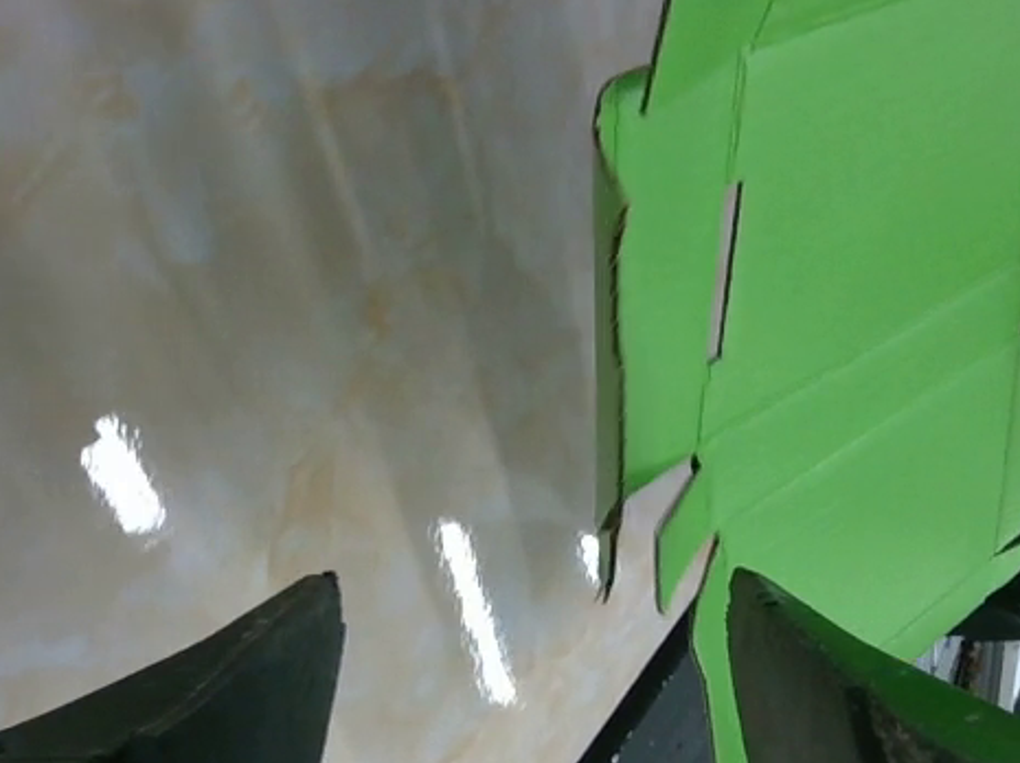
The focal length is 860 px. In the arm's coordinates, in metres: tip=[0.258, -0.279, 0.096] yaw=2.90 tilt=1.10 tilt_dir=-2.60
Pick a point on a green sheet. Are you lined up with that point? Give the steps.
Green sheet: at (867, 422)
Spot straight below the gripper: (243, 529)
Offset right in the image ≈ 0.090 m
Offset up in the image ≈ 0.023 m
Image right, in the arm's axes = (cos(yaw), sin(yaw)) = (cos(2.90), sin(2.90)) = (-0.971, 0.239)
Image up, in the arm's axes = (-sin(yaw), cos(yaw)) = (-0.239, -0.971)
Move = offset right · image right + offset up · image up = 0.090 · (-0.971, 0.239) + 0.023 · (-0.239, -0.971) = (-0.093, -0.001) m
New position = tip + move = (0.258, -0.279) + (-0.093, -0.001) = (0.165, -0.280) m
Length of the move = √((-0.093)² + (-0.001)²) = 0.093 m
Lined up (within 0.02 m)? 0.093 ≥ 0.02, so no
